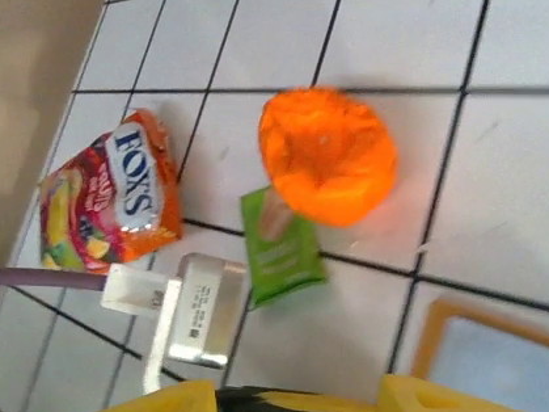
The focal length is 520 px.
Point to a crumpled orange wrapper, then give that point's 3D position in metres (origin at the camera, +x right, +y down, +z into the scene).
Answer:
[329,154], at (0.026, -0.025, 0.248)

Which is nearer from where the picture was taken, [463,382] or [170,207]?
[463,382]

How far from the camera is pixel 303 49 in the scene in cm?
34.9

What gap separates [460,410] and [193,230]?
301 millimetres

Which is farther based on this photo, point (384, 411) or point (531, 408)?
point (531, 408)

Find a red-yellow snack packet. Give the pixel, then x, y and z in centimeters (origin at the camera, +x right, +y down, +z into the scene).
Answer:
(110, 200), at (-11.5, -0.4, 36.4)

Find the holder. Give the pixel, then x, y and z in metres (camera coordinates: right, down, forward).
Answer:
(545,381), at (0.108, 0.070, 0.202)

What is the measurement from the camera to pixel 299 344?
11.21 inches

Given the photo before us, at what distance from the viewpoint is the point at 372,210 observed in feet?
0.922

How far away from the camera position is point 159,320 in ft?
0.651

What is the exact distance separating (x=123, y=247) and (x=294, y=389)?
152 millimetres

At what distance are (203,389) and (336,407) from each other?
16.4 centimetres

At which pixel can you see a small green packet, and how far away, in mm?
(283, 249), 291 mm

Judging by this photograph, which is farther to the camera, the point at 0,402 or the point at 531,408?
the point at 0,402

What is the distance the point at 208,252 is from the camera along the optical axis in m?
0.348

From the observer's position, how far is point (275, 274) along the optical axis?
0.289m

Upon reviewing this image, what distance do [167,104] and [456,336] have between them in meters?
0.295

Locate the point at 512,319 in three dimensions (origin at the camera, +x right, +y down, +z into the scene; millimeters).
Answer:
(104, 50, 223)

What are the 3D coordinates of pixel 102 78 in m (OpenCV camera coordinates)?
(-0.166, -0.123, 0.503)

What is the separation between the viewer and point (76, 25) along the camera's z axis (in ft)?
2.015

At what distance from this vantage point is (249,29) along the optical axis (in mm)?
388
